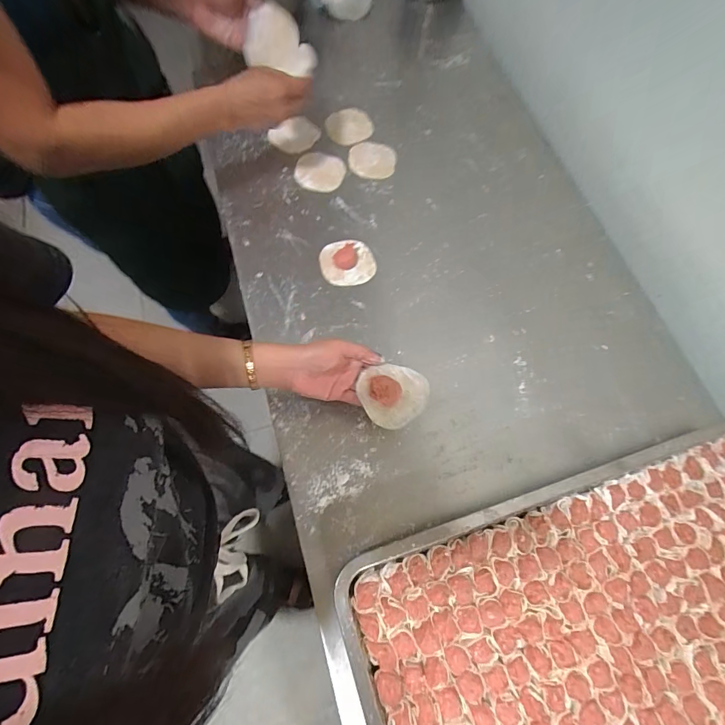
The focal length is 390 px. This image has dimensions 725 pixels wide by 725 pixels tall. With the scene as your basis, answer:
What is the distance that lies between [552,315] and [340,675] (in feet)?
1.775

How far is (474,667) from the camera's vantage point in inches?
15.81

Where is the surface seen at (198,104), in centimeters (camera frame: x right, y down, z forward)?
(-20.5, -32.2, 48.4)

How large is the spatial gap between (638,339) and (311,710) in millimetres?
1206

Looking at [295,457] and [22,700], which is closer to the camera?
[22,700]

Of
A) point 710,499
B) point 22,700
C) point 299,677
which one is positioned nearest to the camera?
point 22,700

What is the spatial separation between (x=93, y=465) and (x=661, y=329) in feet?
2.354

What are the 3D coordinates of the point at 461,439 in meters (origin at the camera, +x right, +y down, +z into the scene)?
(0.133, 0.103, 0.518)

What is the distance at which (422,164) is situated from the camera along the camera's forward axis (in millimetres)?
681

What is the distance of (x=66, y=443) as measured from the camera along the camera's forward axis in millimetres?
171

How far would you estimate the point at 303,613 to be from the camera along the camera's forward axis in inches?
46.88

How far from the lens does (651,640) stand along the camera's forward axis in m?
0.418

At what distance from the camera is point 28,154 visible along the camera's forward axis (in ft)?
1.448

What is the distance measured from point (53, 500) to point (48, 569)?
27 millimetres

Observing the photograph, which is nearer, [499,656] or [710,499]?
[499,656]

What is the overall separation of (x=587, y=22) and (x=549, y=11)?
122 millimetres

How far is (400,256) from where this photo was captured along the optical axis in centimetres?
62.1

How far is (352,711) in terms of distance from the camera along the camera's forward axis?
41.7cm

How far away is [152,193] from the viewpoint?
0.758 metres

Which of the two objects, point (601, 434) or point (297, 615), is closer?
point (601, 434)

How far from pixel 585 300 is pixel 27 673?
2.235 ft

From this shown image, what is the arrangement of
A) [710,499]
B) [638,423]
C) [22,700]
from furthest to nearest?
1. [638,423]
2. [710,499]
3. [22,700]

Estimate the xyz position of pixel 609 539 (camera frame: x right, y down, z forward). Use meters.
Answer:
(0.288, 0.207, 0.451)
